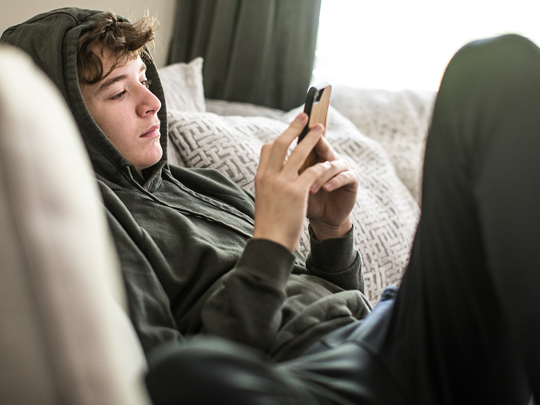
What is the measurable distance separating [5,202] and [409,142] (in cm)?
186

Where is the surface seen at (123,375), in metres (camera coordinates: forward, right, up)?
(0.46, -0.14, -0.16)

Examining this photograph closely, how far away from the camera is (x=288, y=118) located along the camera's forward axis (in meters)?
1.85

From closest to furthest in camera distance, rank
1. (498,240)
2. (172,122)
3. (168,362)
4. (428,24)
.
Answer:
(168,362) < (498,240) < (172,122) < (428,24)

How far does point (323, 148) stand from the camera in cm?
87

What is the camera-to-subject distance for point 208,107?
1875 mm

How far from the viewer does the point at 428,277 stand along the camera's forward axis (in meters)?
0.63

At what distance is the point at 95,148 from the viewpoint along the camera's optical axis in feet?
3.19

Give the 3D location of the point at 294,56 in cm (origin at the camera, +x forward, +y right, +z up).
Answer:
(252, 12, 75)

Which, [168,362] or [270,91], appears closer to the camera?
[168,362]

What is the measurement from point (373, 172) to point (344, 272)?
697mm

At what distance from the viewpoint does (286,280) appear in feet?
2.27

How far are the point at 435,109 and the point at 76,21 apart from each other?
78 cm

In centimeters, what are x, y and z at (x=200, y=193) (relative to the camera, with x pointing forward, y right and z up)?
(117, -17, 2)

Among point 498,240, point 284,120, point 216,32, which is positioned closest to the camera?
point 498,240

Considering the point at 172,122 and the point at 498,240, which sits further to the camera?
the point at 172,122

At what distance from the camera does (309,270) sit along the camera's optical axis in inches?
39.8

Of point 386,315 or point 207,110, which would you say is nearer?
point 386,315

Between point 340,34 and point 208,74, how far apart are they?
87cm

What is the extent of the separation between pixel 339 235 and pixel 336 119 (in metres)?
0.88

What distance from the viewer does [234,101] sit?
251cm

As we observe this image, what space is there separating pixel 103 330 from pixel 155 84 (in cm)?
92

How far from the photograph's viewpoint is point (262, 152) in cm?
77
